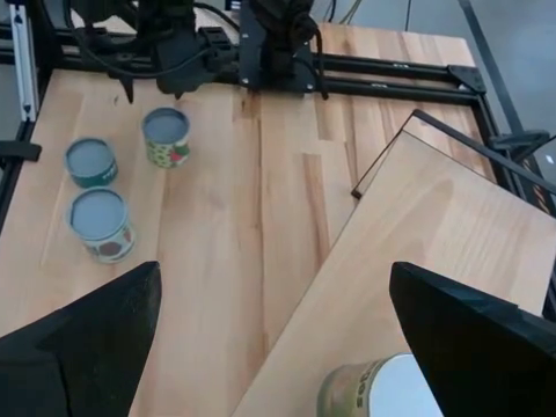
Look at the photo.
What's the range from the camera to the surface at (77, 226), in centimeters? 39.1 centimeters.
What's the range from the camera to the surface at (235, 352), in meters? 0.438 meters.
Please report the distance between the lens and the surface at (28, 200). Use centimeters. 46.8 centimeters.
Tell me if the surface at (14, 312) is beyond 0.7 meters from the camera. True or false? False.
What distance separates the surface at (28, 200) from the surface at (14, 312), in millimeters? 146 millimeters.
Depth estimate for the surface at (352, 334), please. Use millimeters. 328 millimeters.
